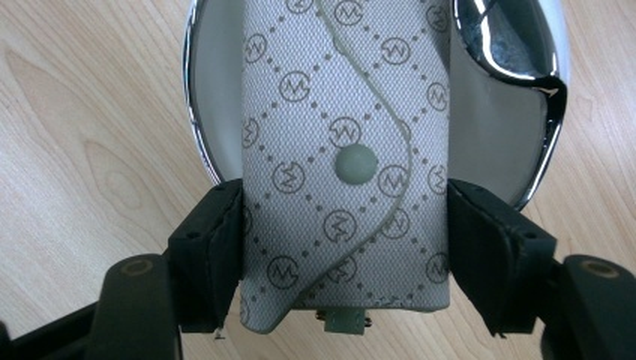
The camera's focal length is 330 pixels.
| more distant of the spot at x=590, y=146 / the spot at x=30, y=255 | the spot at x=590, y=146 |
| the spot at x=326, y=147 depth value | 8.4 cm |
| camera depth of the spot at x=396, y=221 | 8.5 cm |
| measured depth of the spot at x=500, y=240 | 6.9 cm |
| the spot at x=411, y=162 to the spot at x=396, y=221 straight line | 1.6 cm |
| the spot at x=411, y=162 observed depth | 8.5 cm |
